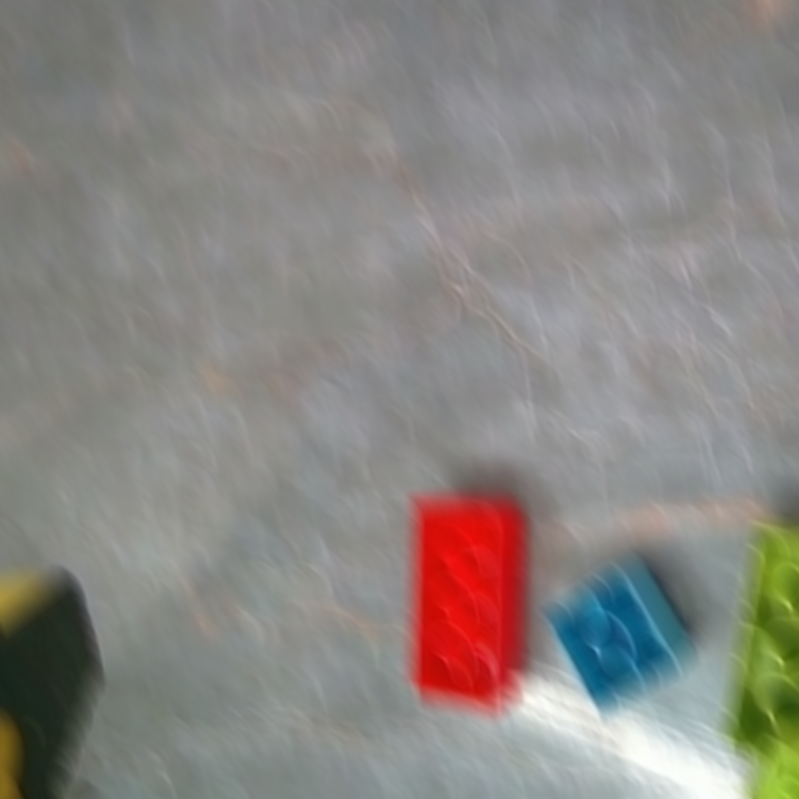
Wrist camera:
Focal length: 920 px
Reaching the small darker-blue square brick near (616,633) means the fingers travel 3.0 centimeters to the right, 15.7 centimeters down and 14.3 centimeters forward.
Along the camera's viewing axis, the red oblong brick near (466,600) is 31.5 centimeters out.
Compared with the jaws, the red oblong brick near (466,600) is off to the left.
